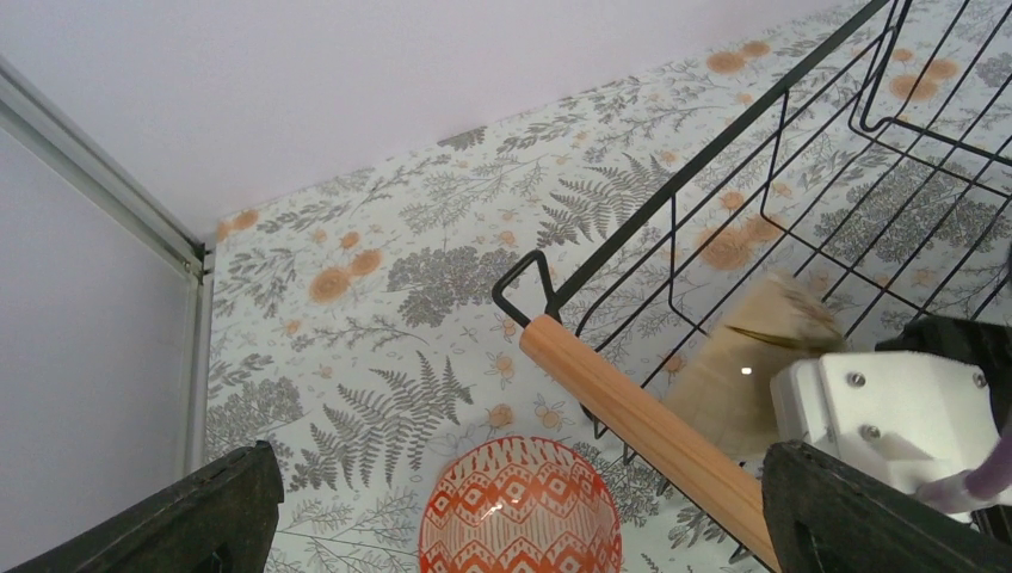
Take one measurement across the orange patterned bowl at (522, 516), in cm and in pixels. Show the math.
Physical span ≈ 11.2 cm
Opposite edges: (427, 504), (614, 504)
Span in pixels = 614 - 427 = 187 px
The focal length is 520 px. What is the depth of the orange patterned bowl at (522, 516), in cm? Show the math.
Distance from the camera = focal length * physical span / span in pixels = 520 * 11.2 / 187 = 31.1 cm
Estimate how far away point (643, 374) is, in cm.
39.4
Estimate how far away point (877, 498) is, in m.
0.07
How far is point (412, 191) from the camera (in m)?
0.55
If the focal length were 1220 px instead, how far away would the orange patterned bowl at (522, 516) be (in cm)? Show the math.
Distance from the camera = focal length * physical span / span in pixels = 1220 * 11.2 / 187 = 73.1 cm
